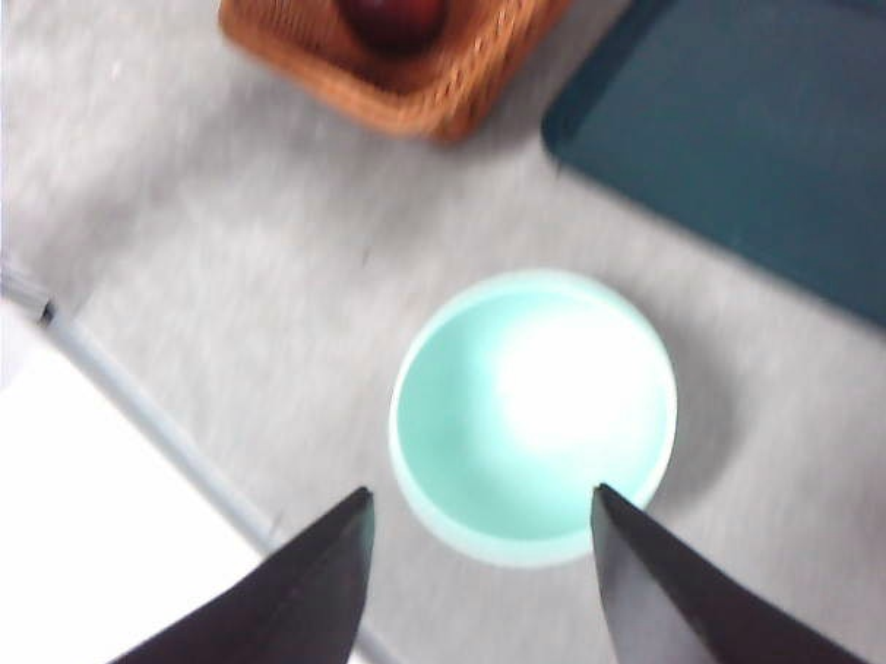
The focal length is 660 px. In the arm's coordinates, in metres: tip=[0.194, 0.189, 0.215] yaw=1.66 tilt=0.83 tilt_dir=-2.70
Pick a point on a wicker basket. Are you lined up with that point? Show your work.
Wicker basket: at (436, 94)
Where the gripper would land if lowered straight down: (632, 574)
Offset right in the image ≈ -0.068 m
Offset up in the image ≈ 0.226 m
Image right, in the arm's axes = (cos(yaw), sin(yaw)) = (cos(1.66), sin(1.66)) = (-0.089, 0.996)
Image up, in the arm's axes = (-sin(yaw), cos(yaw)) = (-0.996, -0.089)
Move = offset right × image right + offset up × image up = -0.068 × (-0.089, 0.996) + 0.226 × (-0.996, -0.089) = (-0.219, -0.088) m
Target = tip + move = (0.194, 0.189) + (-0.219, -0.088) = (-0.025, 0.101) m
Length of the move = √((-0.219)² + (-0.088)²) = 0.236 m
Lined up (within 0.02 m)? 0.236 ≥ 0.02, so no
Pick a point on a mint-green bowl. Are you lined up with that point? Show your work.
Mint-green bowl: at (534, 394)
Where the gripper would land if lowered straight down: (632, 574)
Offset right in the image ≈ -0.041 m
Offset up in the image ≈ 0.087 m
Image right, in the arm's axes = (cos(yaw), sin(yaw)) = (cos(1.66), sin(1.66)) = (-0.089, 0.996)
Image up, in the arm's axes = (-sin(yaw), cos(yaw)) = (-0.996, -0.089)
Move = offset right × image right + offset up × image up = -0.041 × (-0.089, 0.996) + 0.087 × (-0.996, -0.089) = (-0.083, -0.049) m
Target = tip + move = (0.194, 0.189) + (-0.083, -0.049) = (0.111, 0.140) m
Length of the move = √((-0.083)² + (-0.049)²) = 0.096 m
Lined up (within 0.02 m)? 0.096 ≥ 0.02, so no
